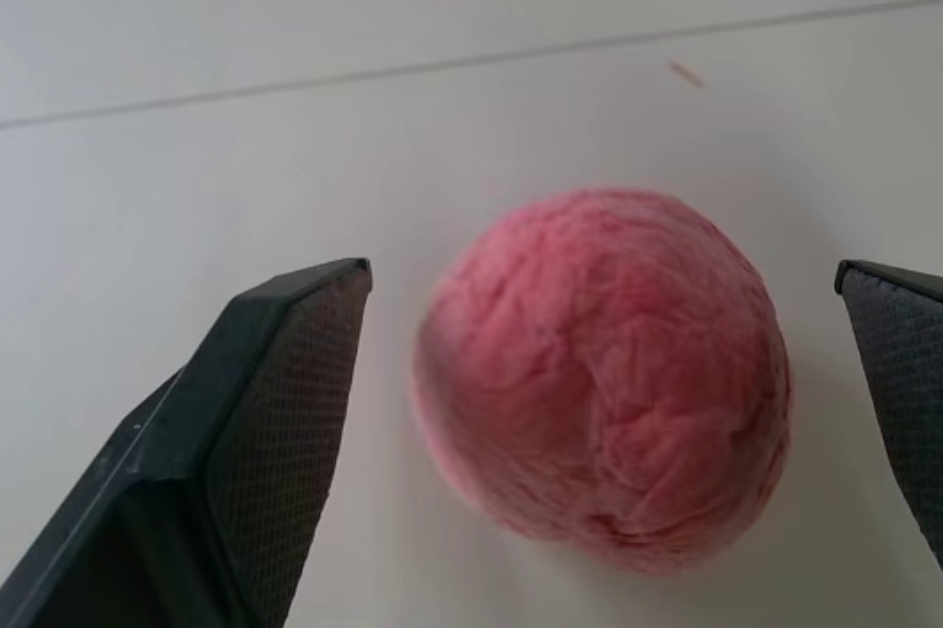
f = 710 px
### Grasp planning: width of the pink-red peach at (604, 374)? Give it in cm. Just the number.
5.2

### Say the depth of the pink-red peach at (604, 374). Give it in cm. Just the number.
8.3

